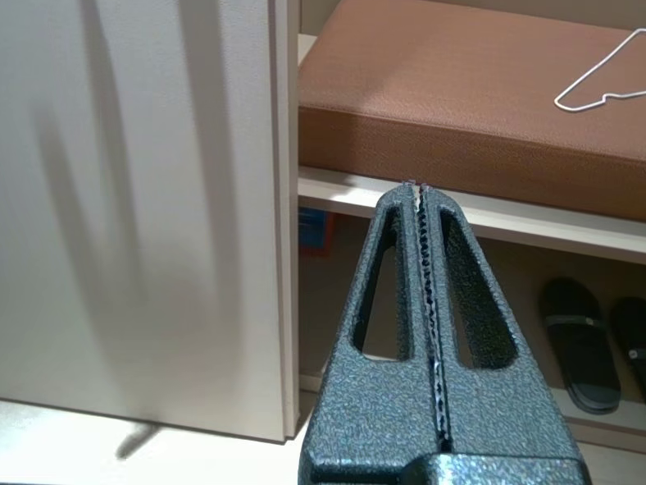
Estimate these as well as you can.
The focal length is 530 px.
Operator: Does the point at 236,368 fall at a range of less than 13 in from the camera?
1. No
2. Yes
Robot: 1
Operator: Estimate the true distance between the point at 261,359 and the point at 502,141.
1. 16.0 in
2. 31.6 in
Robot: 1
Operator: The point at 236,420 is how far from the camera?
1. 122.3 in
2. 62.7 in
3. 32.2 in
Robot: 3
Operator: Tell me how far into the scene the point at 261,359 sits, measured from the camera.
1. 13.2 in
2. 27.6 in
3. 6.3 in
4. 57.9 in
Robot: 2
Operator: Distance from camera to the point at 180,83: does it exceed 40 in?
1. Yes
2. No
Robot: 2
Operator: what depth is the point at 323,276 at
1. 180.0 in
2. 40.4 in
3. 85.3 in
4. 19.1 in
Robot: 2
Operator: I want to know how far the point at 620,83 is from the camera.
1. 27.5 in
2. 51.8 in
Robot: 1
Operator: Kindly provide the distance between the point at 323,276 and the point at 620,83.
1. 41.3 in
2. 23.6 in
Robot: 2
